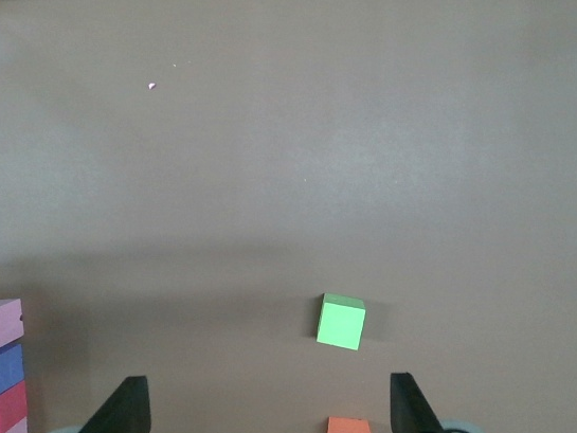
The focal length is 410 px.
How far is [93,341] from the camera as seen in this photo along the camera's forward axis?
650 mm

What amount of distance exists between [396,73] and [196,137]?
1.028 feet

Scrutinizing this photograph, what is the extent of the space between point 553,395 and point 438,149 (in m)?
0.43

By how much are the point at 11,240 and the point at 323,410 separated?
56.1 centimetres

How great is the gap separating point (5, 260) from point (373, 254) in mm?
576

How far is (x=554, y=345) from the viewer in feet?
2.03

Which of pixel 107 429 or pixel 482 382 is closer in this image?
pixel 107 429

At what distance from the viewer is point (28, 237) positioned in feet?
2.12

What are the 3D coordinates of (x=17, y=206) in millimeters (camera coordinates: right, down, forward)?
(-422, -15, 643)

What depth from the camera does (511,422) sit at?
2.058 ft

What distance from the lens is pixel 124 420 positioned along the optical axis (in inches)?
4.97

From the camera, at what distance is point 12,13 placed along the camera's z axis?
2.064 feet

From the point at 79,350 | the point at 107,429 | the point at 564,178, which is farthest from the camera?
the point at 79,350

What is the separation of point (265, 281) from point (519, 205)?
404 mm

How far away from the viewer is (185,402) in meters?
0.65

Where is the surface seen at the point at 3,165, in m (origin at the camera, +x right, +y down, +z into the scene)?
(-0.440, -0.078, 0.641)

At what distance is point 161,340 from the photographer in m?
0.65

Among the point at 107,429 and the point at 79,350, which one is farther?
the point at 79,350

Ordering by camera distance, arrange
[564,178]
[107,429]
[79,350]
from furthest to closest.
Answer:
[79,350]
[564,178]
[107,429]

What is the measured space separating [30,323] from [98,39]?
17.93 inches

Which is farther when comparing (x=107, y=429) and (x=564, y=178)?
(x=564, y=178)

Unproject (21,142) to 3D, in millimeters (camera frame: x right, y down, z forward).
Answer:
(-410, -114, 638)

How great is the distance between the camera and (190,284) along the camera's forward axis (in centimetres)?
63.8
